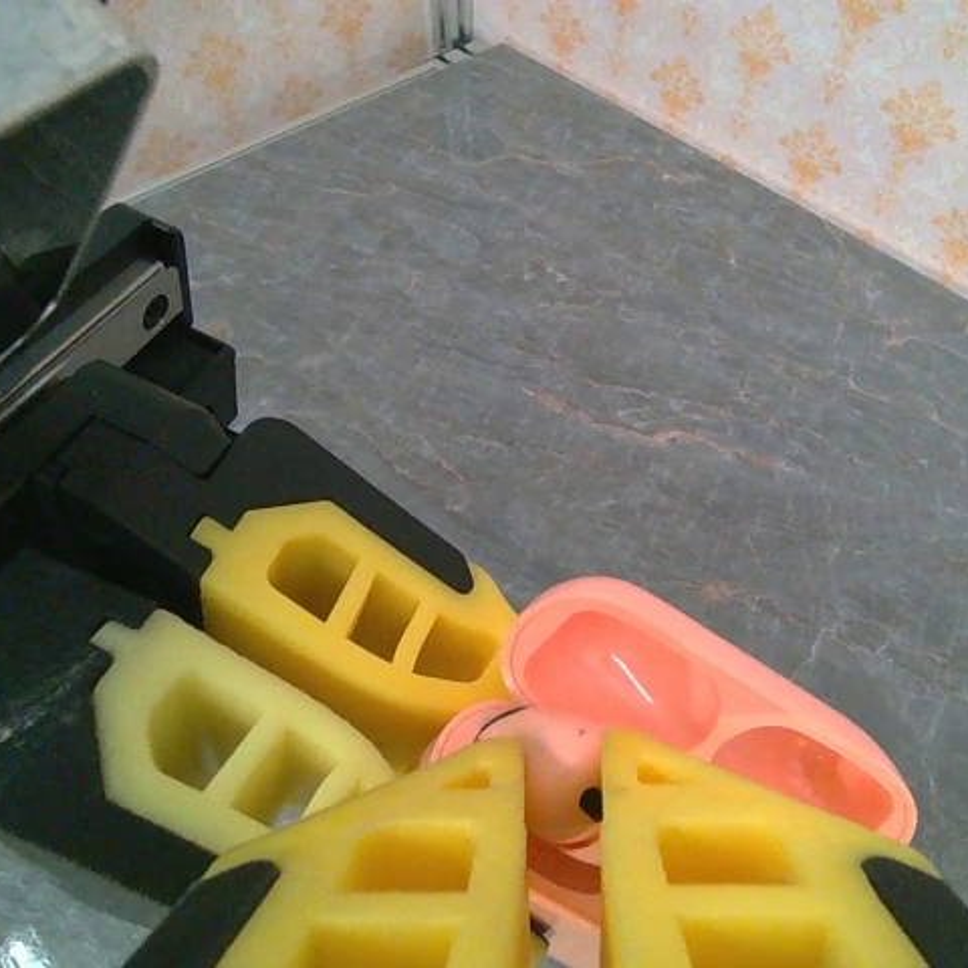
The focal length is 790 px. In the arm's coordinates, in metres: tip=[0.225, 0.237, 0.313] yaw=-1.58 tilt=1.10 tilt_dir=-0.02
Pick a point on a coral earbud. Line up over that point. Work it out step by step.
Coral earbud: pixel (563, 747)
Spot straight below the gripper: (567, 773)
Offset right in the image ≈ -0.001 m
Offset up in the image ≈ 0.003 m
Image right, in the arm's axes = (cos(yaw), sin(yaw)) = (cos(-1.58), sin(-1.58)) = (-0.009, -1.000)
Image up, in the arm's axes = (-sin(yaw), cos(yaw)) = (1.000, -0.009)
Move = offset right * image right + offset up * image up = -0.001 * (-0.009, -1.000) + 0.003 * (1.000, -0.009) = (0.003, 0.001) m
Target = tip + move = (0.225, 0.237) + (0.003, 0.001) = (0.228, 0.238) m
Distance to move = sqrt(0.003^2 + 0.001^2) = 0.003 m
Lined up to begin with (within 0.02 m)? 0.003 < 0.02, so yes
